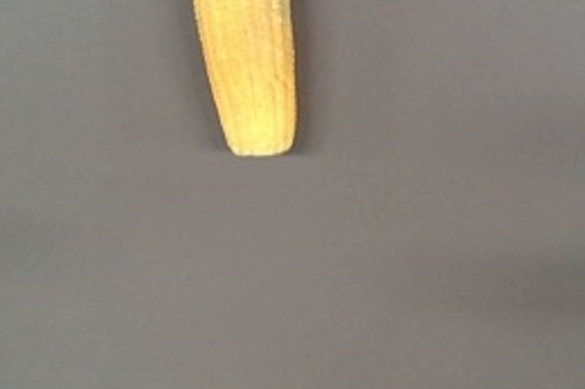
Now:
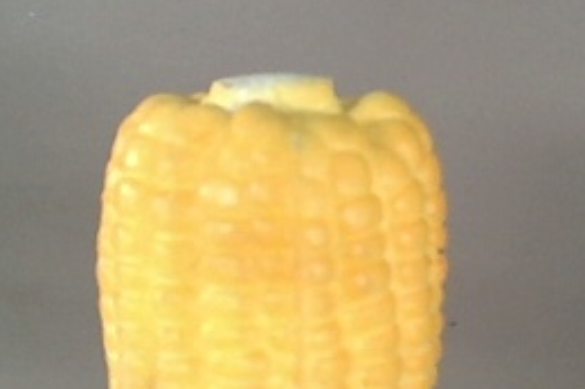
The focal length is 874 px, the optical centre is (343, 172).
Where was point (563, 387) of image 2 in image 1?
[348, 168]
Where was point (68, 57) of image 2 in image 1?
out of view
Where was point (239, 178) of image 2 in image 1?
moved
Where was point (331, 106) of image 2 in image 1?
moved
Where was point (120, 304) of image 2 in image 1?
moved
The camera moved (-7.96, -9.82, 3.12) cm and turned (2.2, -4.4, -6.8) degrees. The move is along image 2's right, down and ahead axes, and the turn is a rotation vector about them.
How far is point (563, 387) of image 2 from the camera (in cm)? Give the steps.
Same point in image 1: (348, 168)
Lens distortion: small
Corrected for the turn = (348, 168) rotated by (-2.2, 4.4, 6.8) degrees = (414, 206)
Disparity in y = 206 − 387 = -181 px
Pixels from centre = 206 − 172 = 34 px
Depth = (focal length × move down − pixels from centre × move ahead) ÷ disparity = (874 × (-9.82) − 34 × 3.12) ÷ (-181) = (-8582.68 − 106.08) ÷ (-181) = -8688.76 ÷ (-181) = 48.0 cm
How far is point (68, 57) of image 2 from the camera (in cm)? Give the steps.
Same point in image 1: out of view, so can't triangulate
Estimated depth ≈ 45.8 cm
